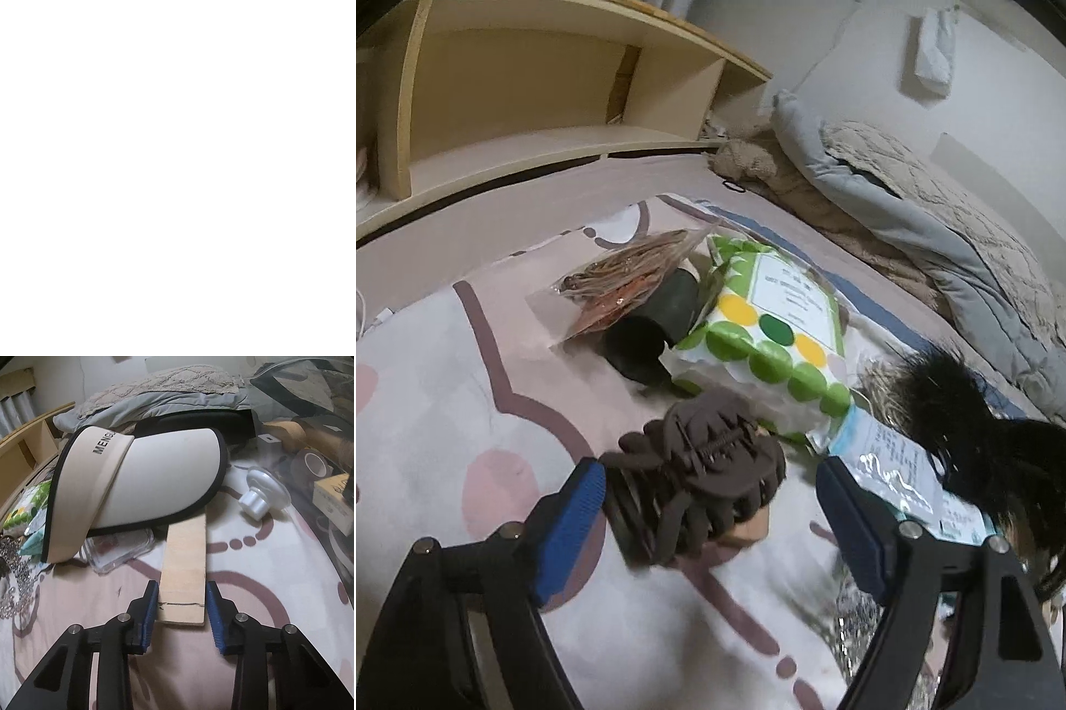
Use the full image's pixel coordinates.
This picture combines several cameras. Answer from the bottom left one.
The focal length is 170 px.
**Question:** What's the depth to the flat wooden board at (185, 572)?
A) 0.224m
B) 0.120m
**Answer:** B) 0.120m

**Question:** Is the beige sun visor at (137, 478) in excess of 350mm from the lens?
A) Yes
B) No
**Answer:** B) No

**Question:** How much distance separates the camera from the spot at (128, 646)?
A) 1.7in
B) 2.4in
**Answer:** B) 2.4in

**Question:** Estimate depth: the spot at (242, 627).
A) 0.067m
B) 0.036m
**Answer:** A) 0.067m

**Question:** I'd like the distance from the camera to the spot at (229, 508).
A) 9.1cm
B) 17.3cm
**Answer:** B) 17.3cm

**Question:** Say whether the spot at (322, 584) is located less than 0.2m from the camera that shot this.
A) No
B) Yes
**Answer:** B) Yes

